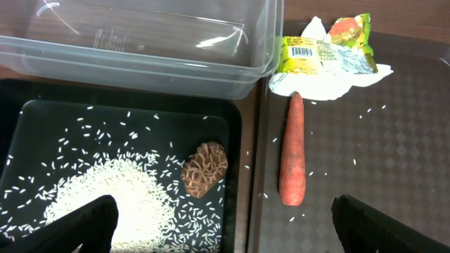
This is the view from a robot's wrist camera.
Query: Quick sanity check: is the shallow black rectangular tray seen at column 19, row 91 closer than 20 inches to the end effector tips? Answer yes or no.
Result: yes
